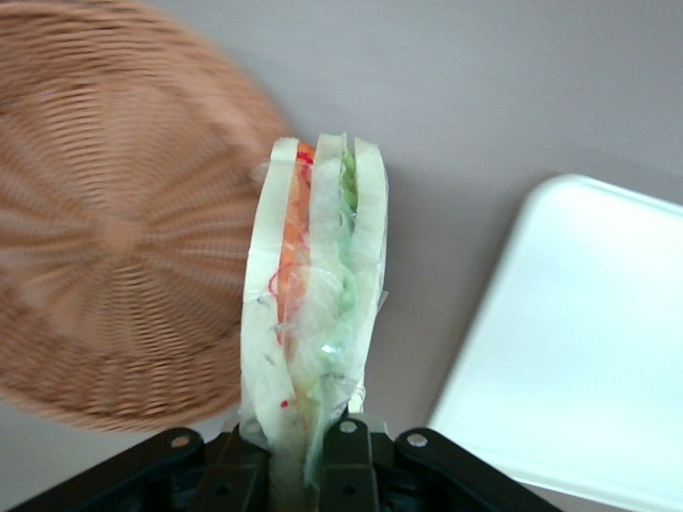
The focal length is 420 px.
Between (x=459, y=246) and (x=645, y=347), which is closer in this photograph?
(x=459, y=246)

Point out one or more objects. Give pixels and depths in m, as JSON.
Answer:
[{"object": "sandwich", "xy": [314, 319], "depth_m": 0.117}]

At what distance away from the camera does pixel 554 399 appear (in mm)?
352

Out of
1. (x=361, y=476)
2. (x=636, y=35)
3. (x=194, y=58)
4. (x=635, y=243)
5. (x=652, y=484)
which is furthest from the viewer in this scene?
(x=652, y=484)

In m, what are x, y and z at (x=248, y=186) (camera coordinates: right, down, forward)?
(-0.067, -0.053, 0.288)

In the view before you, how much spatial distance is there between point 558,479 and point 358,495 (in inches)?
15.21

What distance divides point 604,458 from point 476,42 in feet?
1.207

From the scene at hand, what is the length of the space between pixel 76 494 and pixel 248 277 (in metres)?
0.063

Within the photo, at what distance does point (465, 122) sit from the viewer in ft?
0.928

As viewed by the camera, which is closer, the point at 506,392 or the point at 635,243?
the point at 635,243

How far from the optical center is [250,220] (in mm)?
297

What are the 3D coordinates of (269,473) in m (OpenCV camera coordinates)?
(-0.020, 0.055, 0.107)

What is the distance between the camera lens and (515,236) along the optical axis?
306mm

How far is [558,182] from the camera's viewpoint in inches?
11.47

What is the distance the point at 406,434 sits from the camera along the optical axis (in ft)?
0.368

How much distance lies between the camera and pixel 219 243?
0.305 meters

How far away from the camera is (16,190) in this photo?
0.297 metres

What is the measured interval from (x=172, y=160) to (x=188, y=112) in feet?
0.115
